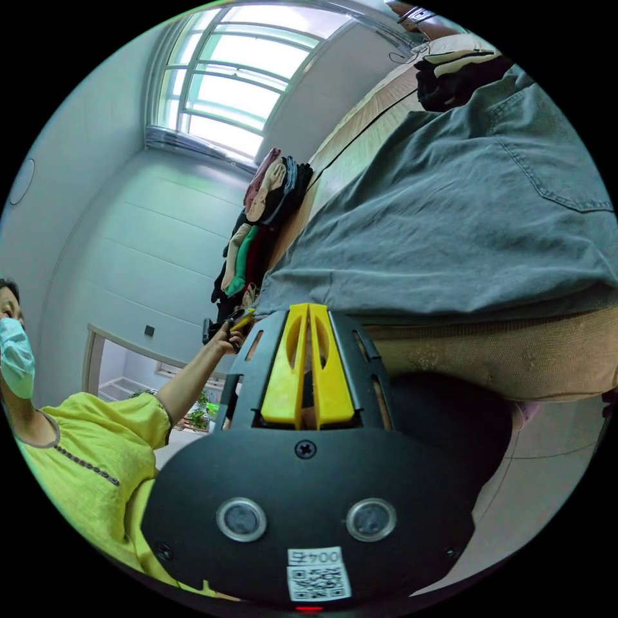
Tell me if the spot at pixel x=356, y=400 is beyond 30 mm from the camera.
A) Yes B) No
A)
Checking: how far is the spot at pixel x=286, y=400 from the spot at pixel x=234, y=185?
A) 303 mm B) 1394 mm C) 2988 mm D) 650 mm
C)
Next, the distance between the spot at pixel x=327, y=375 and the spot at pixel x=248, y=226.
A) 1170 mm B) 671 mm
A)
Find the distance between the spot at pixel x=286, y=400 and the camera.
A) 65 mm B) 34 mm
A)
